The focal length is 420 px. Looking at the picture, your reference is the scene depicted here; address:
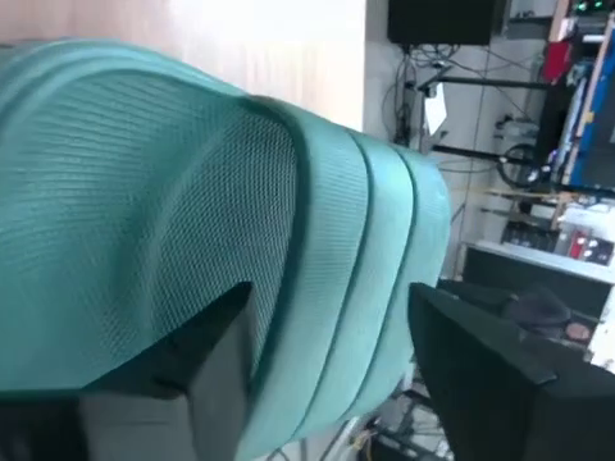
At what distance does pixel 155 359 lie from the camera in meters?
0.065

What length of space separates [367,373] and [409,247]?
42 mm

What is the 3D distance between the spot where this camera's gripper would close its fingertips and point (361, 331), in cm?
2.1

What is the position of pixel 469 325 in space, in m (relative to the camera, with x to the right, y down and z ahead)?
(0.031, 0.018, 0.081)

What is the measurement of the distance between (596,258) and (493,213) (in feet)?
3.914

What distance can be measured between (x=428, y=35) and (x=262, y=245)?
2.413 metres

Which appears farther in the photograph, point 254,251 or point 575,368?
point 254,251

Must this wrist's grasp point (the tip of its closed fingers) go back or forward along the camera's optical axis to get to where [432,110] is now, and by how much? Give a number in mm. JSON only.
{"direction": "forward", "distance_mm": 2729}

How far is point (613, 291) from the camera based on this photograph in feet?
12.438

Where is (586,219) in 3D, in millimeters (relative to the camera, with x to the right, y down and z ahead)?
(2738, -107, 4107)

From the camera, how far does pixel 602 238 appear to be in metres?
3.999

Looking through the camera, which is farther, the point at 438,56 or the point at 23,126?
the point at 438,56

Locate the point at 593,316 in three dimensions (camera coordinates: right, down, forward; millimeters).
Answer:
(2743, 829, 4008)

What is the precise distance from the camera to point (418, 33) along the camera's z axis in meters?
2.230

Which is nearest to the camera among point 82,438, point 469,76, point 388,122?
point 82,438

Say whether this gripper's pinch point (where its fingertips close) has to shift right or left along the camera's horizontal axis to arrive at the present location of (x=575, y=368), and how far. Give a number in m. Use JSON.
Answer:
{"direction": "right", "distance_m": 0.033}

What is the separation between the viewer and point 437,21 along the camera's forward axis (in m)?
2.146

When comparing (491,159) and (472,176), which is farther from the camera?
(472,176)

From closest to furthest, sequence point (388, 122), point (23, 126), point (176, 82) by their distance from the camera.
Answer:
point (23, 126) < point (176, 82) < point (388, 122)

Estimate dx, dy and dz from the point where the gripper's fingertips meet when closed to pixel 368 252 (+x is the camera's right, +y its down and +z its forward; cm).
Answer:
(0.8, -1.1, 1.0)

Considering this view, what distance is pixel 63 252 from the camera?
10.6 centimetres

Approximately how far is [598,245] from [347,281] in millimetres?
4797

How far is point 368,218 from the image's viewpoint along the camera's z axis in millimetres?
117

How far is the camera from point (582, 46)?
290.3cm

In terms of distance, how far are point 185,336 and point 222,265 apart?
0.172 ft

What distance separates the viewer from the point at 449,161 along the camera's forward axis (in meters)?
3.379

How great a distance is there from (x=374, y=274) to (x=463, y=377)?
0.046 m
